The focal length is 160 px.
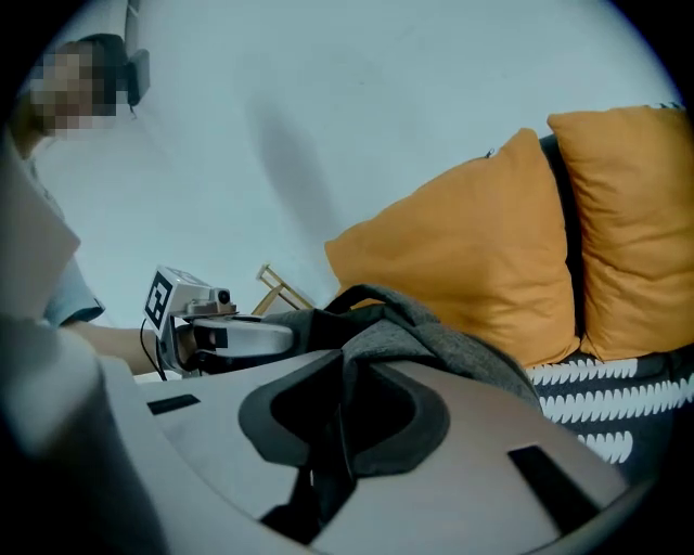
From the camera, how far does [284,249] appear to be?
0.844m

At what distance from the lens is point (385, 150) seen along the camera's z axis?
1.156ft

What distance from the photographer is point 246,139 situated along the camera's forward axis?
1.436 ft

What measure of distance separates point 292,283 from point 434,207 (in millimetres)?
1015

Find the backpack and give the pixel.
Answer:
[434, 340]

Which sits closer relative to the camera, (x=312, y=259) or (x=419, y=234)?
(x=419, y=234)

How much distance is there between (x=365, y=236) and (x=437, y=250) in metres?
0.166

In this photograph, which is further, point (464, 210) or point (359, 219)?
point (359, 219)

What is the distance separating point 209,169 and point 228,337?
3.196 ft

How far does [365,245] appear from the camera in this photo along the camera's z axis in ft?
1.212

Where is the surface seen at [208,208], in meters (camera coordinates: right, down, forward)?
(-0.906, -0.407, 0.838)

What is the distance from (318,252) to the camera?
0.739 metres

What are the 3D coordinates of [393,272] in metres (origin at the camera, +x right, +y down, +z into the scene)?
(0.087, 0.002, 0.315)

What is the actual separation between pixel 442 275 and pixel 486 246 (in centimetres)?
7.9

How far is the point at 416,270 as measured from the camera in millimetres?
275

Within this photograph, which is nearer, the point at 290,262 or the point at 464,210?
the point at 464,210

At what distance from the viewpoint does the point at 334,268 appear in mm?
479

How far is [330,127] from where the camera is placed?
351 millimetres
